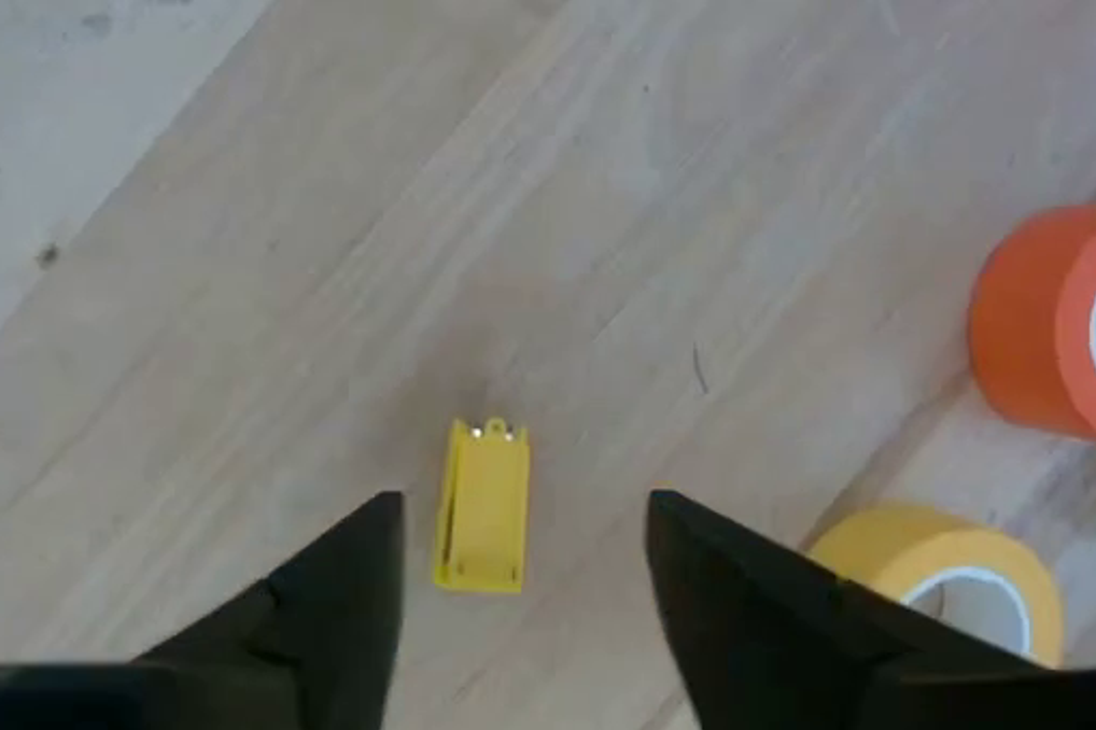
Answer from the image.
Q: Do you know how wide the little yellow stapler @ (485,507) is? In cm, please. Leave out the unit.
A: 2.0
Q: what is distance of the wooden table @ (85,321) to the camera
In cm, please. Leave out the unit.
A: 15.2
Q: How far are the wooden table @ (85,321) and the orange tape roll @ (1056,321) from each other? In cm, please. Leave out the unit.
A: 22.3
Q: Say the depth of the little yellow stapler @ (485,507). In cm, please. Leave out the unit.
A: 15.1
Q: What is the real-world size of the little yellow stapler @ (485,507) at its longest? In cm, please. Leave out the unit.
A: 3.7
